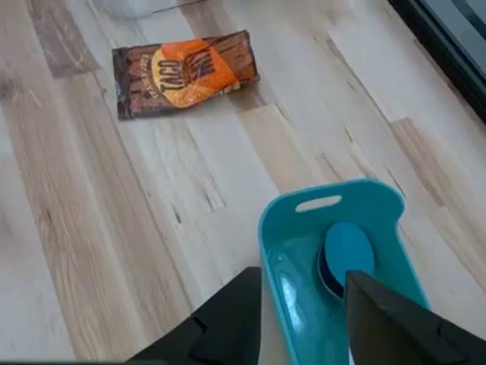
how far away is the small teal bin at pixel (298, 301) from the camera in this shot
Report lengths in millimeters. No need to be exact.
Depth: 281 mm.
Teleop check: in the wrist view, should I jog up or down to line up with the small teal bin at pixel (298, 301), and how far? Report lengths in millimeters. No need to be exact.
Just 99 mm down.
